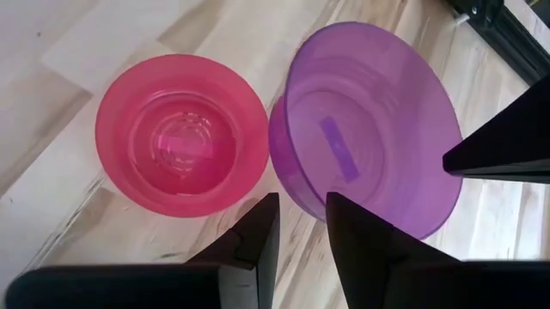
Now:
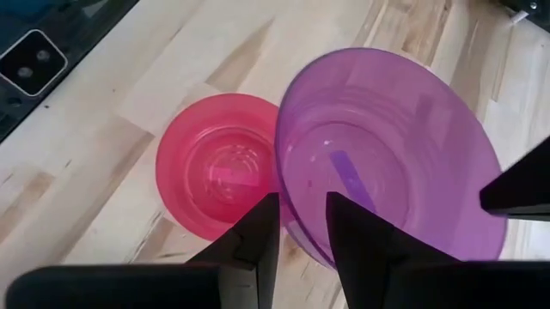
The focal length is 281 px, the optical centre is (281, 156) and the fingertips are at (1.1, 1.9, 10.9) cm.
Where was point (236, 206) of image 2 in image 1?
[186, 178]
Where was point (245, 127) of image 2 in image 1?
[202, 94]
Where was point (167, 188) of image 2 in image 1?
[108, 153]
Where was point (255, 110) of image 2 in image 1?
[216, 76]
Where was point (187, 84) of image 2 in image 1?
[135, 39]
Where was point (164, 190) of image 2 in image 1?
[105, 155]
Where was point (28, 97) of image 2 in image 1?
out of view
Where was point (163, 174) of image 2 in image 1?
[104, 137]
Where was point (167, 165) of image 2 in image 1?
[109, 126]
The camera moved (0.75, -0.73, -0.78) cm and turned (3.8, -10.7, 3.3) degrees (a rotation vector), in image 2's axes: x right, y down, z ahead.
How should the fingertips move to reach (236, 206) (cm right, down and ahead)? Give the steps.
In image 1: (186, 178)
Lens distortion: small
Without the rotation = (186, 178) rotated by (-3.8, 10.7, -3.3) degrees = (243, 199)
Disparity in x = 243 - 236 = 7 px, too small to triangulate
Estimated depth ≈ 24.6 cm
Right of the camera = (x - centre x) · depth / focal length = (236 - 281) · 24.6 / 281 = -3.9 cm
Down from the camera = (y - centre y) · depth / focal length = (206 - 156) · 24.6 / 281 = 4.4 cm
From the fingertips = (right, down, depth) - fingertips = (-3.9, 4.4, 24.6) - (1.1, 1.9, 10.9) = (-5.0, 2.5, 13.7) cm
If I closed now, would that point be between the fingertips? no
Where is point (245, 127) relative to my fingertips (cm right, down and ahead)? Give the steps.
In image 1: (202, 94)
Lens distortion: small
Without the rotation = (202, 94) rotated by (-3.8, 10.7, -3.3) degrees = (254, 118)
Disparity in x = 254 - 245 = 9 px, too small to triangulate
Estimated depth ≈ 26.3 cm
Right of the camera = (x - centre x) · depth / focal length = (245 - 281) · 26.3 / 281 = -3.4 cm
Down from the camera = (y - centre y) · depth / focal length = (127 - 156) · 26.3 / 281 = -2.7 cm
From the fingertips = (right, down, depth) - fingertips = (-3.4, -2.7, 26.3) - (1.1, 1.9, 10.9) = (-4.5, -4.6, 15.4) cm
If I closed now, would that point be between the fingertips? no
